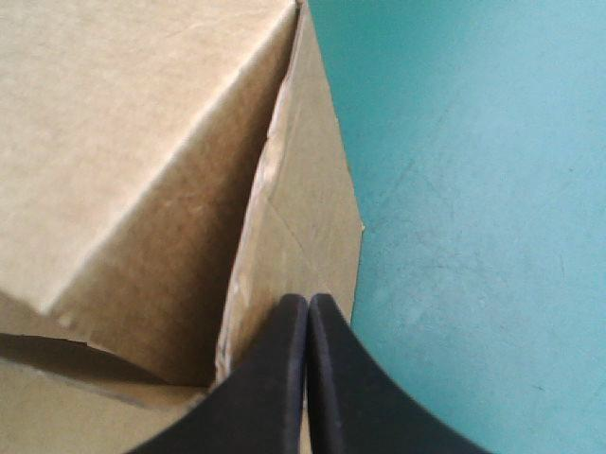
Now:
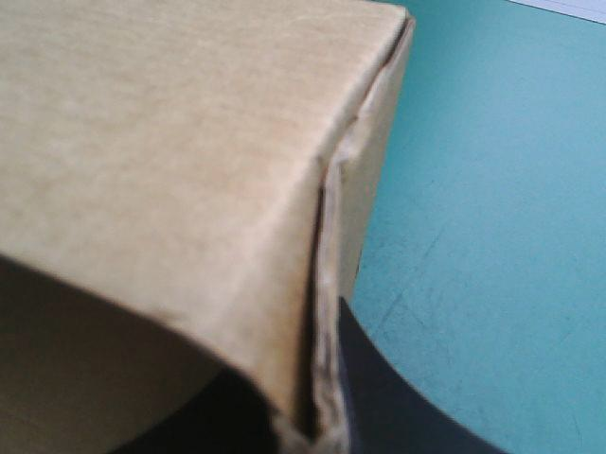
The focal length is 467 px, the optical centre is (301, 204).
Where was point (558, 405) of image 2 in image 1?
[547, 246]
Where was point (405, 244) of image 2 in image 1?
[420, 112]
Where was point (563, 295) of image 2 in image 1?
[571, 148]
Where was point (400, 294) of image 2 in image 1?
[412, 161]
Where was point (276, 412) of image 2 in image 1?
on the gripper
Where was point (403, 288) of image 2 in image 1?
[416, 155]
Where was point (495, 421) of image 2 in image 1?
[488, 261]
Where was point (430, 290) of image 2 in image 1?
[440, 155]
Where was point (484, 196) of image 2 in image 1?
[505, 52]
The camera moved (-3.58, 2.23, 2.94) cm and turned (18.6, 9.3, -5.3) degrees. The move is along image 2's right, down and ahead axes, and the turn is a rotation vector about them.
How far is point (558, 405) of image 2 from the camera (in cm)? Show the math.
In image 1: (547, 246)
Lens distortion: small
With the camera's turn undone = (547, 246) rotated by (-18.6, -9.3, 5.3) degrees = (462, 421)
Disparity in x = 462 - 558 = -96 px
Pixels from centre = 462 - 301 = 161 px
Depth = (focal length · move right - pixels from centre · move ahead) / disparity = (467 · (-3.58) - 161 · 2.94) / (-96) = (-1671.86 - 473.34) / (-96) = -2145.2 / (-96) = 22.3 cm
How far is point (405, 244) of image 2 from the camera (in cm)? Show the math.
In image 1: (420, 112)
Lens distortion: small
With the camera's turn undone = (420, 112) rotated by (-18.6, -9.3, 5.3) degrees = (341, 273)
Disparity in x = 341 - 405 = -64 px
Pixels from centre = 341 - 301 = 40 px
Depth = (focal length · move right - pixels from centre · move ahead) / disparity = (467 · (-3.58) - 40 · 2.94) / (-64) = (-1671.86 - 117.6) / (-64) = -1789.46 / (-64) = 28.0 cm
